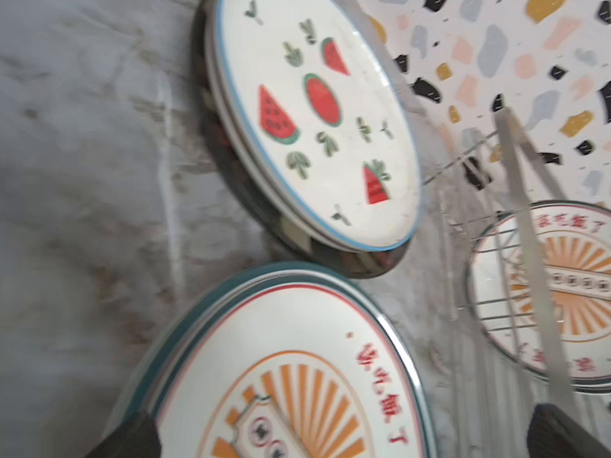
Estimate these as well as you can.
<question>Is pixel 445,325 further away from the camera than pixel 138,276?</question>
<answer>Yes.</answer>
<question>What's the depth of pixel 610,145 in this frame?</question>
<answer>Approx. 48.6 centimetres.</answer>
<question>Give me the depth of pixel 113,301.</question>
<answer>Approx. 17.3 centimetres.</answer>
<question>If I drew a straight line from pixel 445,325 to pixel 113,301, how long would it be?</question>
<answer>Approx. 29.1 centimetres.</answer>
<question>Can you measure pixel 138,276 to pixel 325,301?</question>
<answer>Approx. 9.7 centimetres.</answer>
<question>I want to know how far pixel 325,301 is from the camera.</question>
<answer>Approx. 22.0 centimetres.</answer>
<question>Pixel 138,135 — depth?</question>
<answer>Approx. 20.4 centimetres.</answer>
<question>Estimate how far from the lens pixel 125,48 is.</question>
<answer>Approx. 21.5 centimetres.</answer>
